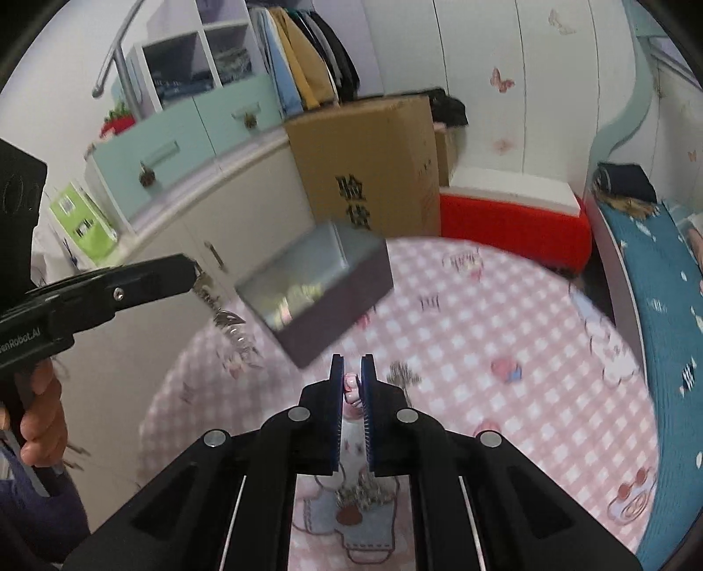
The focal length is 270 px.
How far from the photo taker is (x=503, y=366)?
8.42 inches

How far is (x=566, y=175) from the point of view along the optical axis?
0.985 meters

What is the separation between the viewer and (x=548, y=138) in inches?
35.95

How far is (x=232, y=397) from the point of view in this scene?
0.253 meters

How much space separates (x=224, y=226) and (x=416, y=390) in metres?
0.760

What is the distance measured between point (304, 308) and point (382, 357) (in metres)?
0.089

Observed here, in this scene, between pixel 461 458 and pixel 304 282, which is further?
pixel 304 282

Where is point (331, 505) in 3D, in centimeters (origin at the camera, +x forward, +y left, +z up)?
(16.4, 1.7, -16.4)

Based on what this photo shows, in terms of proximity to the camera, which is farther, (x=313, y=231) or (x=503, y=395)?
(x=313, y=231)

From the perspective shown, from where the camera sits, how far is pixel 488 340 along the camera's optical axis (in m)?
0.236

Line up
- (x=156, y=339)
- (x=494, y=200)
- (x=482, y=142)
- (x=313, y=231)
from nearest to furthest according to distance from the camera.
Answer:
1. (x=313, y=231)
2. (x=156, y=339)
3. (x=494, y=200)
4. (x=482, y=142)

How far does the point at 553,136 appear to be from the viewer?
89.0cm

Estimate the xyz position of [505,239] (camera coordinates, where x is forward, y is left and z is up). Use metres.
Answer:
(1.108, -0.713, 0.256)

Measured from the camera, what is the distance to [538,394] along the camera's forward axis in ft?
0.606

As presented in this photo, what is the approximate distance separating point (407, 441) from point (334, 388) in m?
0.035

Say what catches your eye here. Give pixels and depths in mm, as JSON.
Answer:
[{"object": "grey open box", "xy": [352, 281], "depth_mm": 253}]

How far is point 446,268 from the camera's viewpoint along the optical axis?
1.037 feet

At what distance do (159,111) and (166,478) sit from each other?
928 mm
